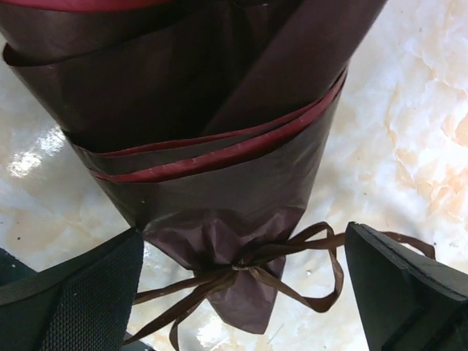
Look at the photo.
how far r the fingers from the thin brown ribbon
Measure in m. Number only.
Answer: 0.037
